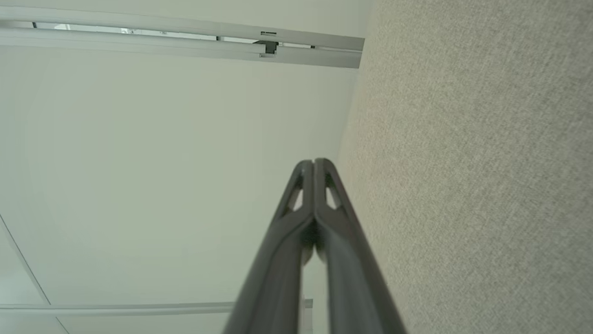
Query: Can you tell if the spot at pixel (474, 111) is closer to the camera than the spot at pixel (68, 26)?
Result: Yes.
Query: Can you tell if the spot at pixel (486, 195) is closer to the camera than the spot at pixel (318, 66)?
Result: Yes.
Query: Can you tell if the spot at pixel (325, 92) is closer to the camera than the spot at pixel (306, 9)?
Result: No.
Query: Range to the spot at pixel (50, 56) (cm)? Roughly is fine. Write numbers in words.
Result: Sixty-eight centimetres.
Query: What's the as-the-crow-flies distance from the spot at pixel (318, 66) to the spot at pixel (486, 195) (cm)? Roughly is fine. Write numbers in words.
Result: Fifty-nine centimetres.
Query: If you stretched a string from the spot at pixel (325, 92) straight to the spot at pixel (50, 56), how long would it be (cm)? Roughly is fine. Write numbers in words.
Result: Sixty-two centimetres.
Query: The spot at pixel (474, 111) is how far from the spot at pixel (68, 26) (cm)? Roughly is fine. Write numbers in words.
Result: Seventy-eight centimetres.
